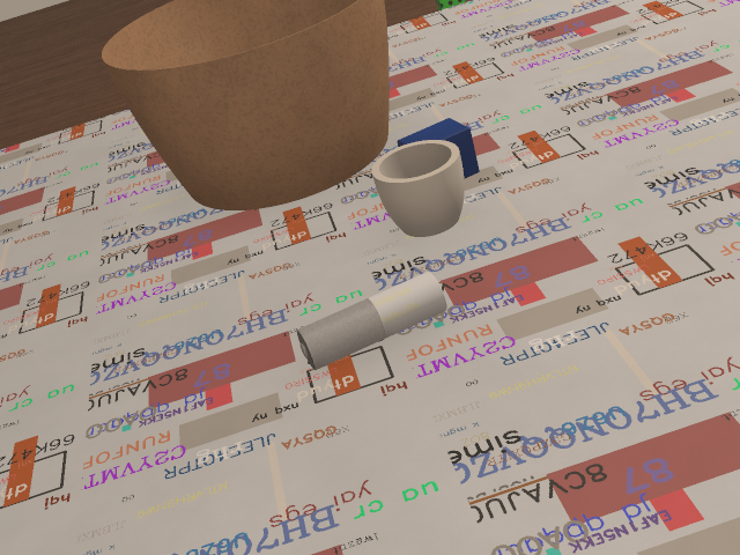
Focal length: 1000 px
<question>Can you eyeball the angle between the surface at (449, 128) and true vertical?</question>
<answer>Approximately 89°.</answer>
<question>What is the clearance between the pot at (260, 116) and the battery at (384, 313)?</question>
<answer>Approximately 157 millimetres.</answer>
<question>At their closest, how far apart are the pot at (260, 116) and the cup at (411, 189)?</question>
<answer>Approximately 59 millimetres.</answer>
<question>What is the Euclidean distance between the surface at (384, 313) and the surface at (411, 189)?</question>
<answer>Approximately 90 millimetres.</answer>
